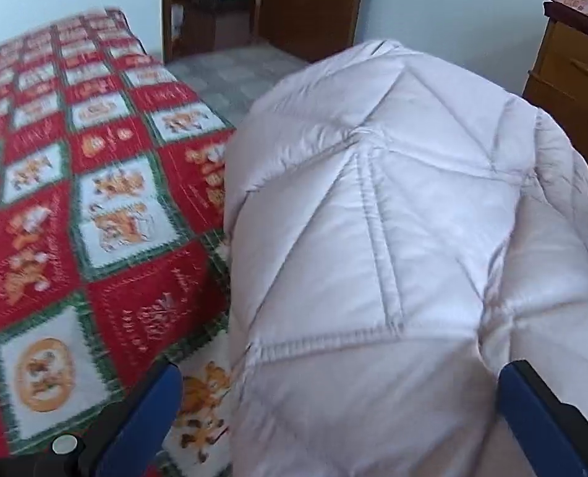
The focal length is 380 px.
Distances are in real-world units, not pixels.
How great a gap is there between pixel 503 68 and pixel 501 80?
2.03 inches

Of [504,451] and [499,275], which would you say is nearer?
[504,451]

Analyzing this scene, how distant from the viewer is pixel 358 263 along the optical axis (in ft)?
0.400

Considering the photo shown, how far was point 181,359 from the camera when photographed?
0.209 meters

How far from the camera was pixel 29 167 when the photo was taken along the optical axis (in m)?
0.331

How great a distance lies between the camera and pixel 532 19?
1.091 metres

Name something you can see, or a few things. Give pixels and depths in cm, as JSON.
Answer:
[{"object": "puffy white quilted coat", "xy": [383, 261], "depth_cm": 12.2}]

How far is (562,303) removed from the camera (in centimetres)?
11.6

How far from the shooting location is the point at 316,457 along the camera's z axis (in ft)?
0.327

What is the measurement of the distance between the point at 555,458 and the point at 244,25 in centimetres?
325.7

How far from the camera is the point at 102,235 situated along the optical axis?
0.894 ft

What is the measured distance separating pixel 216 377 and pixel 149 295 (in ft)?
0.246

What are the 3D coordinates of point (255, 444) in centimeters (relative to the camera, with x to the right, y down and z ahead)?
(-1.4, 6.5, 10.9)

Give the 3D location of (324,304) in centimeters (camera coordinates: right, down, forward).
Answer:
(1.0, 2.1, 11.8)

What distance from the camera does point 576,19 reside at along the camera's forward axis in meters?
0.636

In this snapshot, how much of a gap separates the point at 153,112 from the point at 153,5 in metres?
1.870

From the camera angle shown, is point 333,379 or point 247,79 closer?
point 333,379

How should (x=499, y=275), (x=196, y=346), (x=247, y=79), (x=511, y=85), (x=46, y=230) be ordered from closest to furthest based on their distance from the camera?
(x=499, y=275)
(x=196, y=346)
(x=46, y=230)
(x=511, y=85)
(x=247, y=79)
